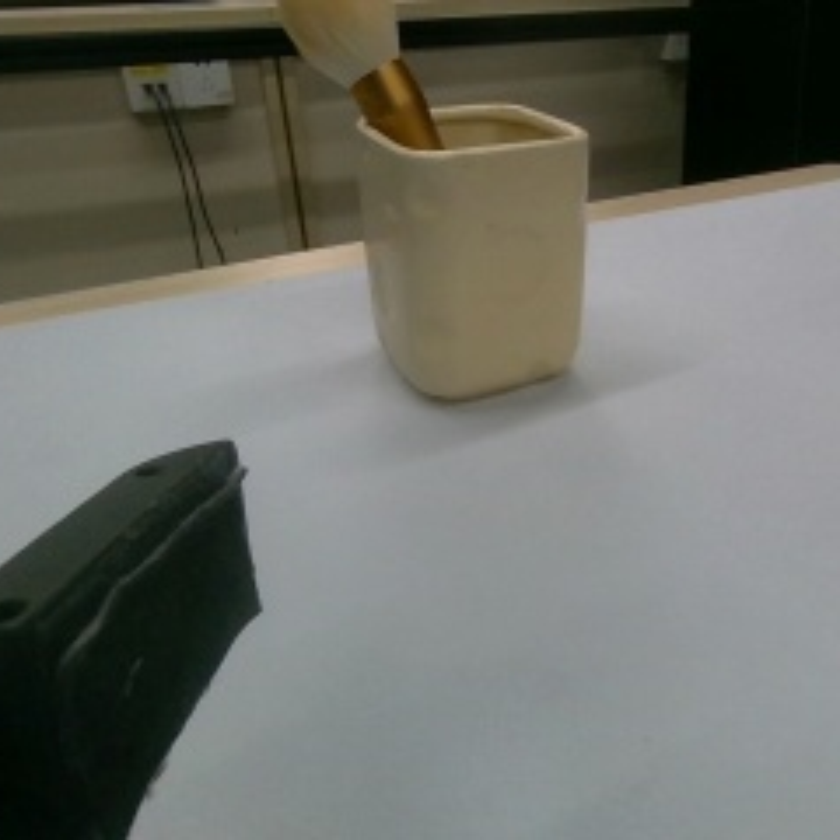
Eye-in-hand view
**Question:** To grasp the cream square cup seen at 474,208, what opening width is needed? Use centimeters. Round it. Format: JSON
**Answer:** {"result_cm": 9}

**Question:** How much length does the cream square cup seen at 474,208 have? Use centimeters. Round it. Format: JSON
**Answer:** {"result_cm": 13}

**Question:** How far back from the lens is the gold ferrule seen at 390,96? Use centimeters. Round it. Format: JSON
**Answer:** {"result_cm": 31}

